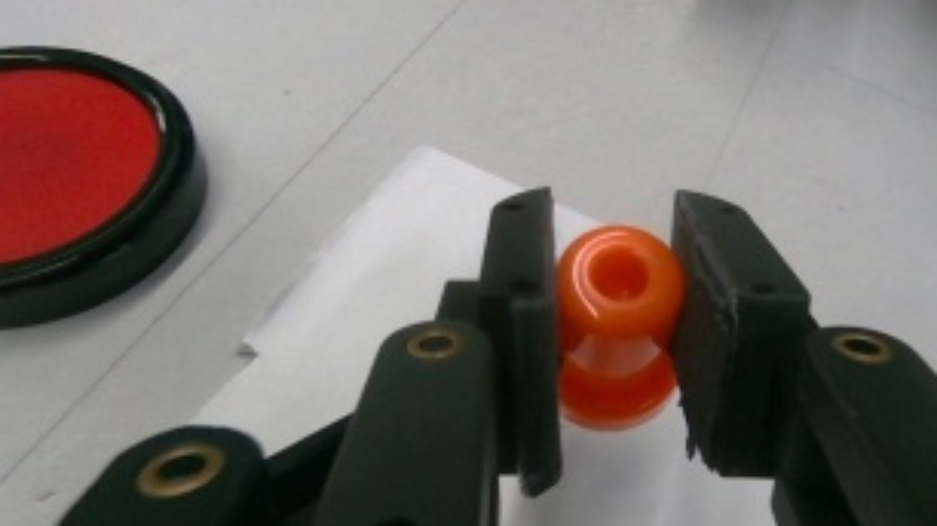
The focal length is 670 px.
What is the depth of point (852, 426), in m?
0.06
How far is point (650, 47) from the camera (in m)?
0.21
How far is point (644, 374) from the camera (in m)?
0.10
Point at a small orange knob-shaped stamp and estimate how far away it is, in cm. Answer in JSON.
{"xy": [617, 267], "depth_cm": 10.2}
